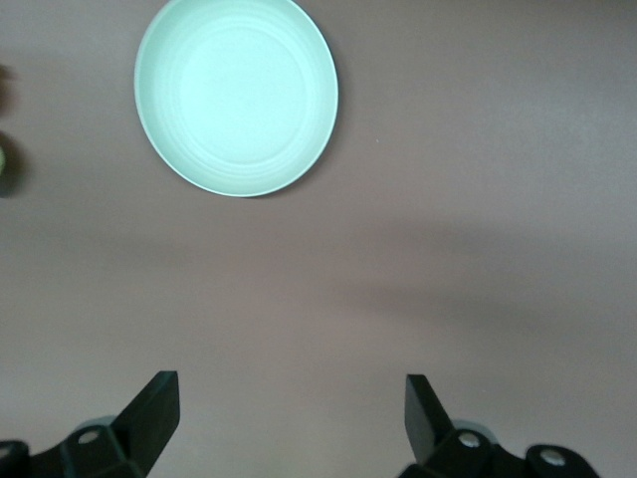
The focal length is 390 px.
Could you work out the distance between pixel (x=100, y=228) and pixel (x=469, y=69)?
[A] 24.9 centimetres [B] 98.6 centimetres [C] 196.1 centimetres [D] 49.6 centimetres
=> [D] 49.6 centimetres
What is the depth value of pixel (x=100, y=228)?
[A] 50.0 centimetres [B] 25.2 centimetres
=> [A] 50.0 centimetres
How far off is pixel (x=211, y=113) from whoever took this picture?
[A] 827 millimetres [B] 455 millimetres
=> [B] 455 millimetres
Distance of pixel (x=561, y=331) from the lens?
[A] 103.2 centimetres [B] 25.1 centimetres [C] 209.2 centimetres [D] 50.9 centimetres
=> [D] 50.9 centimetres
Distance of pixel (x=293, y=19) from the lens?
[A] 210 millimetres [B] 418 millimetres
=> [B] 418 millimetres
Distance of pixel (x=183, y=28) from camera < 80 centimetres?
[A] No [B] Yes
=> [B] Yes
